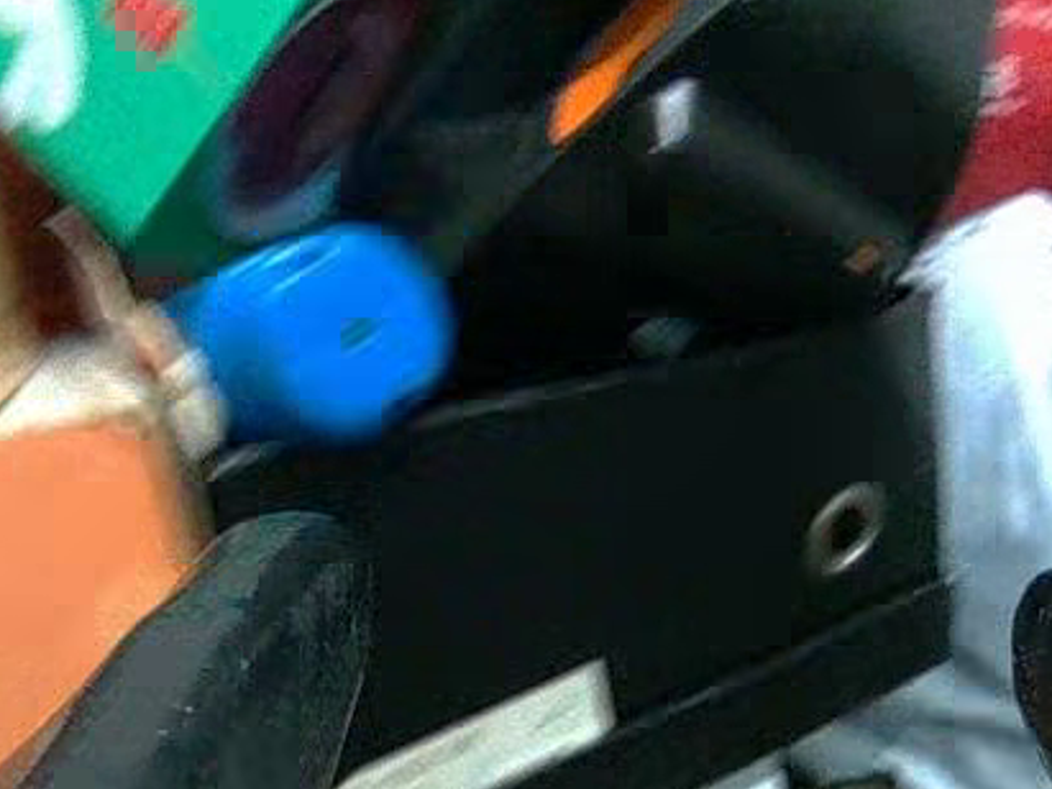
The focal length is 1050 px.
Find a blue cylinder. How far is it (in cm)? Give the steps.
Position in the image: (308, 331)
Opposite edges: (218, 388), (441, 284)
Span in pixels = sqrt((441 - 218)^2 + (388 - 284)^2) = 246 px
Physical span: about 4.7 cm
Distance from the camera = focal length * physical span / span in pixels = 1050 * 4.7 / 246 = 20.1 cm
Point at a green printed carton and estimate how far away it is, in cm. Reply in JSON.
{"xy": [195, 62], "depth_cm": 26.9}
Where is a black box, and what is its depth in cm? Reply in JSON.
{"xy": [628, 552], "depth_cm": 26.0}
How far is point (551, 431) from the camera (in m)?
0.238
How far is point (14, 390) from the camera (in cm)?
24.3
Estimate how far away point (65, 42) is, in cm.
27.2
